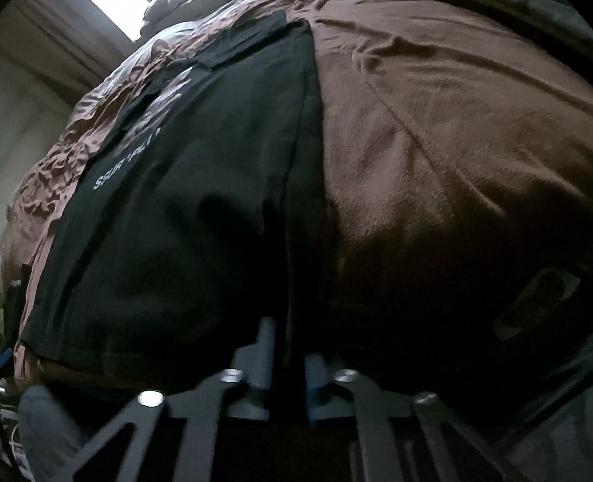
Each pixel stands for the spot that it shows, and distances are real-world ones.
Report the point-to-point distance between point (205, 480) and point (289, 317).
~2.6 inches.

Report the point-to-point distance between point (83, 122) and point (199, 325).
~46.0 inches.

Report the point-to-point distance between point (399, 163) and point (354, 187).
~0.8 inches.

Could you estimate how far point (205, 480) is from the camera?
~1.4 inches.

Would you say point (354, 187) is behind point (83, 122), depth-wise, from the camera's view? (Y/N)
N.

